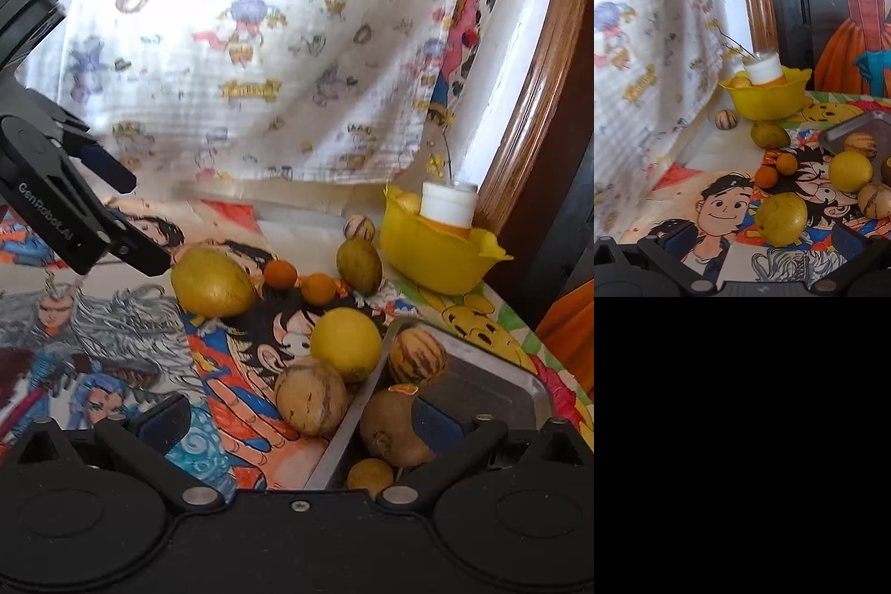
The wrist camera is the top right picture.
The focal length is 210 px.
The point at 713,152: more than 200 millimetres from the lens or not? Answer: Yes.
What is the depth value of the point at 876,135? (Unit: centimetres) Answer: About 35.2 centimetres.
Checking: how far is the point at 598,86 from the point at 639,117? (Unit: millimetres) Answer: About 71 millimetres.
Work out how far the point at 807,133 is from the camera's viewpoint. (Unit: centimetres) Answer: About 39.9 centimetres.
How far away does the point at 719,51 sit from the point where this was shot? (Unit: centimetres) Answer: About 44.9 centimetres.
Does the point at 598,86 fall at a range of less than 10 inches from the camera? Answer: Yes.
